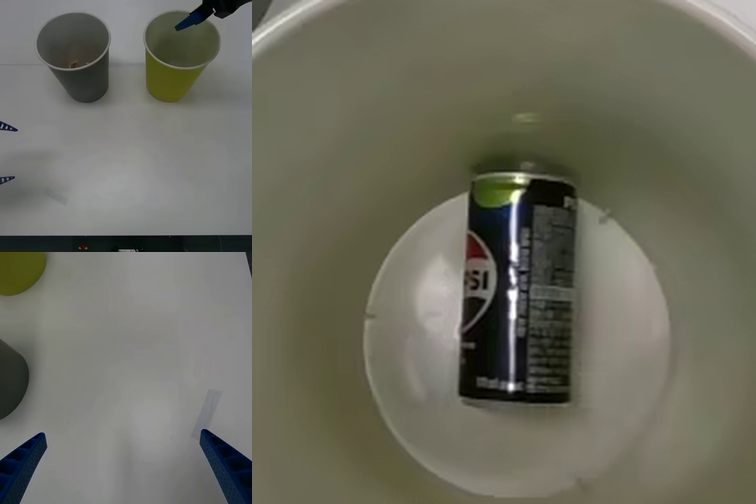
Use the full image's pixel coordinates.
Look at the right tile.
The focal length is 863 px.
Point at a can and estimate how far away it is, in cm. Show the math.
Position in the image: (521, 286)
Edges: (463, 281), (574, 285)
Span in the image = sqrt((574 - 463)^2 + (285 - 281)^2) = 111 px
Actual span: about 4.9 cm
Distance = focal length * actual span / span in the image = 863 * 4.9 / 111 = 38.1 cm
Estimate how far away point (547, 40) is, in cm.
26.3
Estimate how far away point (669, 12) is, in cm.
22.4
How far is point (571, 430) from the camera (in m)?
0.40
